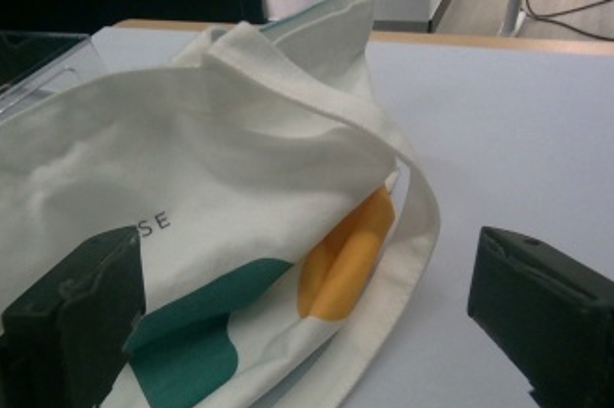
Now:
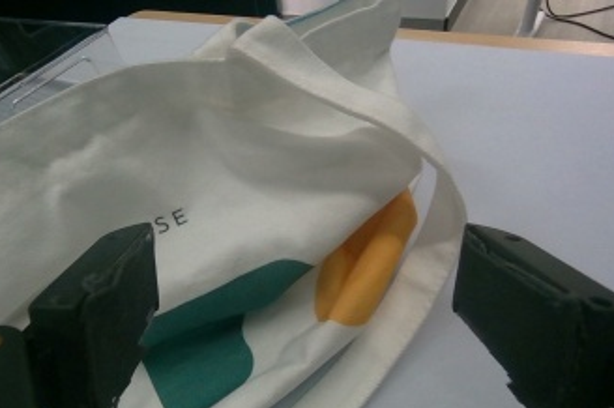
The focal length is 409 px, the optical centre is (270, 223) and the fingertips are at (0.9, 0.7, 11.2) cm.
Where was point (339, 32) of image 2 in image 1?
[313, 36]
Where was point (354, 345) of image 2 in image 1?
[335, 339]
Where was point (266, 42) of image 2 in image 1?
[240, 47]
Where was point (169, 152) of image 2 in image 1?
[149, 157]
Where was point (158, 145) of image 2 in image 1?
[139, 150]
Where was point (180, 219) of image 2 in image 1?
[163, 223]
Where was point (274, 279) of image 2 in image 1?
[255, 278]
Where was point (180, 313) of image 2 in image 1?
[165, 314]
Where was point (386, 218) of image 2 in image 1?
[364, 214]
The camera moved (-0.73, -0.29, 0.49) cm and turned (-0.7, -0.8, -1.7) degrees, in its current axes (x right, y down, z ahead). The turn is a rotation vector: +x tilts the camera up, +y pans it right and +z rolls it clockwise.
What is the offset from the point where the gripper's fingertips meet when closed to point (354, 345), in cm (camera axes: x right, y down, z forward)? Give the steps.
Same point in image 1: (335, 339)
Lens distortion: small
Without the rotation = (335, 339) rotated by (0.7, 0.8, 1.7) degrees = (337, 336)
Parallax in x = 337 − 354 = -17 px
Pixels from centre = 337 − 270 = 67 px
Depth = (focal length × move right − pixels from centre × move ahead) / parallax = (409 × (-0.73) − 67 × 0.49) / (-17) = (-298.57 − 32.83) / (-17) = -331.4 / (-17) = 19.5 cm
Right of the camera = (x − centre x) × depth / focal length = (354 − 270) × 19.5 / 409 = 4.0 cm
Down from the camera = (y − centre y) × depth / focal length = (345 − 223) × 19.5 / 409 = 5.8 cm
Offset = (right, down, depth) − fingertips = (4.0, 5.8, 19.5) − (0.9, 0.7, 11.2) = (3.1, 5.1, 8.3) cm
Is that point where the fingertips would close? no
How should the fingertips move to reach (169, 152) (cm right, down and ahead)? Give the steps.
Same point in image 1: (149, 157)
Lens distortion: small
Without the rotation = (149, 157) rotated by (0.7, 0.8, 1.7) degrees = (157, 149)
Parallax in x = 157 − 169 = -12 px
Pixels from centre = 157 − 270 = -113 px
Depth = (focal length × move right − pixels from centre × move ahead) / parallax = (409 × (-0.73) − (-113) × 0.49) / (-12) = (-298.57 − (-55.37)) / (-12) = -243.2 / (-12) = 20.3 cm
Right of the camera = (x − centre x) × depth / focal length = (169 − 270) × 20.3 / 409 = -5.0 cm
Down from the camera = (y − centre y) × depth / focal length = (152 − 223) × 20.3 / 409 = -3.5 cm
Offset = (right, down, depth) − fingertips = (-5.0, -3.5, 20.3) − (0.9, 0.7, 11.2) = (-5.9, -4.2, 9.1) cm
Is that point where the fingertips would close? no
